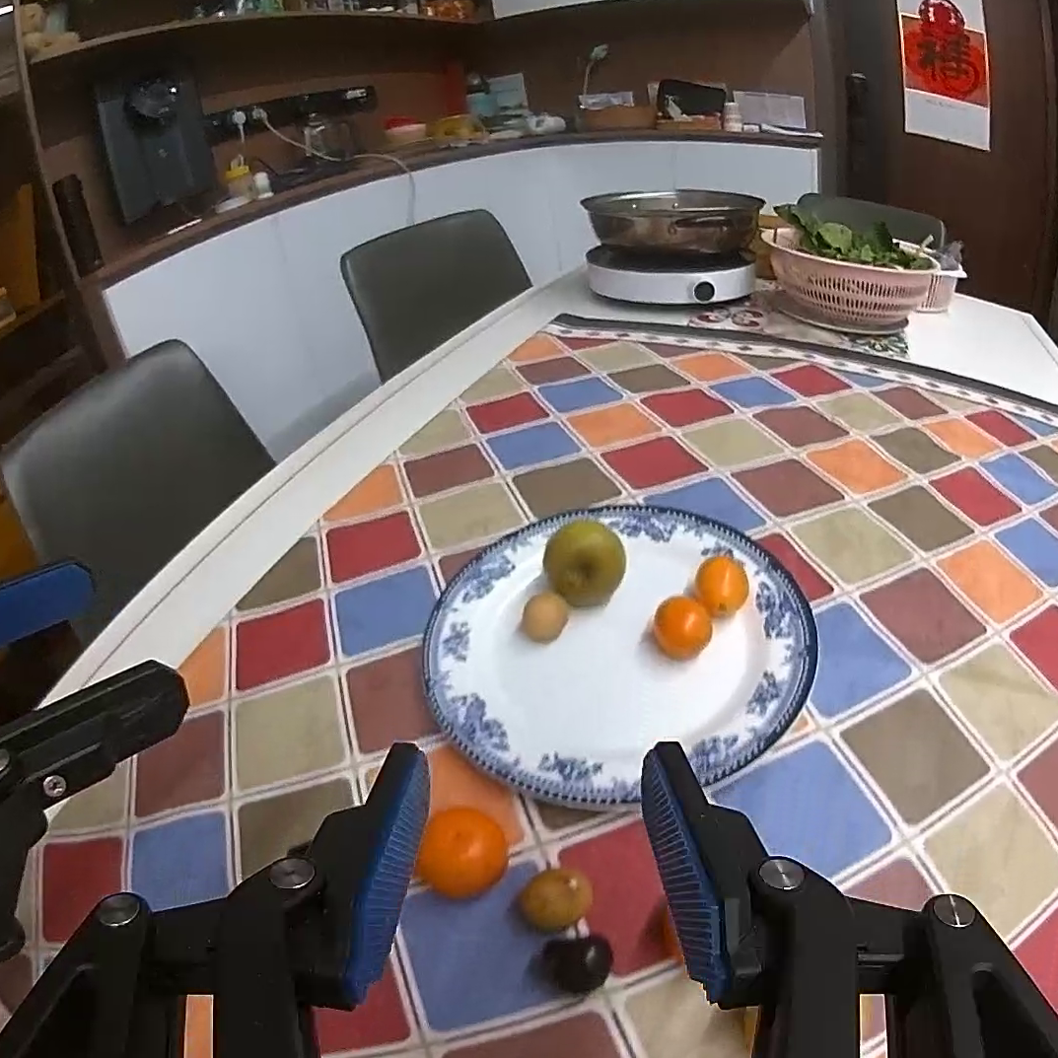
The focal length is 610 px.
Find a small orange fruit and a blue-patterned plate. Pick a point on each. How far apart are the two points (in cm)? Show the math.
Small orange fruit: pixel (681, 625), depth ≈ 31.1 cm
Blue-patterned plate: pixel (561, 719), depth ≈ 30.5 cm
Gap across the image ≈ 7.9 cm
Depth gap = 31.1 - 30.5 = 0.6 cm
Total distance = √(gap across the image² + depth gap²) = √(7.9² + 0.6²) = 7.9 cm
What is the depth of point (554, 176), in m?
1.69
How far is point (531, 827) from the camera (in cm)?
26.7
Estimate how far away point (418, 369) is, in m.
0.69
